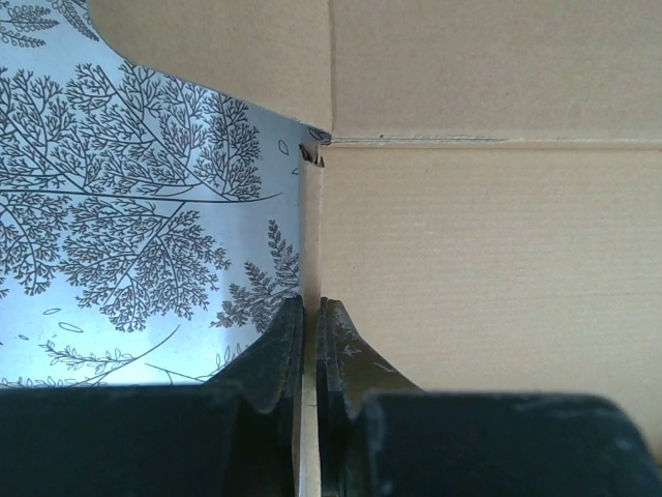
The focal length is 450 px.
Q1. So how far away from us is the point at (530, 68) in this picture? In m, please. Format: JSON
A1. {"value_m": 0.129}

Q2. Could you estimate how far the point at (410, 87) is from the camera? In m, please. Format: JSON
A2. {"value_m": 0.122}

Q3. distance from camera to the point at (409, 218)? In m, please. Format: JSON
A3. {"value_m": 0.194}

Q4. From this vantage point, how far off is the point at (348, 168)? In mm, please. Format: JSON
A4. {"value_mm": 180}

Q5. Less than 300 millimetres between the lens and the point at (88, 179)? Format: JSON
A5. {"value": true}

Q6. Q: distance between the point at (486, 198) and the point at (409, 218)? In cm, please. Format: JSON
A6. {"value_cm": 3.7}

